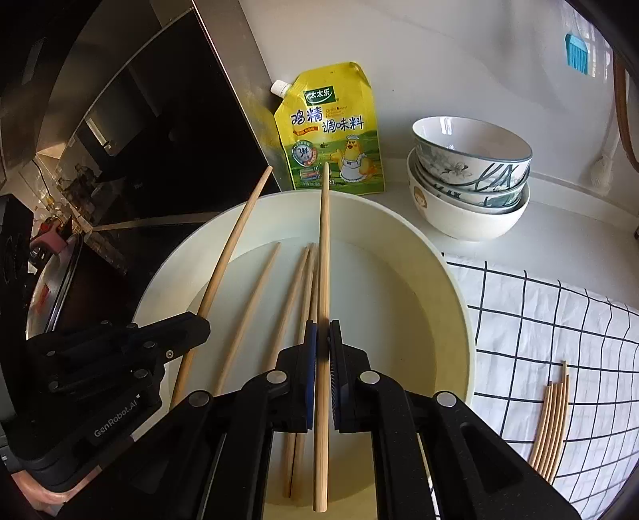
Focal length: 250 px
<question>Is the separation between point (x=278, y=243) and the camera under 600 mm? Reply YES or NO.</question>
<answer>YES</answer>
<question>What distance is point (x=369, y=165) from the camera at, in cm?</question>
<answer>28.6 cm</answer>
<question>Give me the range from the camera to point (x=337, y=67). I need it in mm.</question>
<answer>207 mm</answer>
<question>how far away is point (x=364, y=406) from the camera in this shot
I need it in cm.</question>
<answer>6.9 cm</answer>
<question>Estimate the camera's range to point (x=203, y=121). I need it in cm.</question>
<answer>22.0 cm</answer>
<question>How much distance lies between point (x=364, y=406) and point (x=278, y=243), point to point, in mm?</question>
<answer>217 mm</answer>
